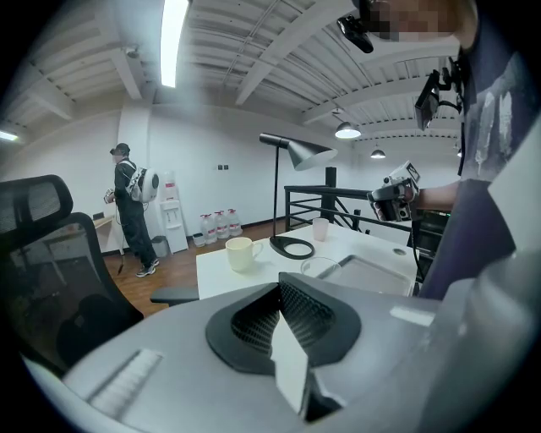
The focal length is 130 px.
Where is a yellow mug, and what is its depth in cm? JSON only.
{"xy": [241, 254], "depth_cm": 37.8}
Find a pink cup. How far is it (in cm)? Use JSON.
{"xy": [319, 228], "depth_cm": 57.4}
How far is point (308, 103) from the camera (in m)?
2.31
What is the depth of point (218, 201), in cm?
233.5
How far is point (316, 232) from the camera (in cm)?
58.4
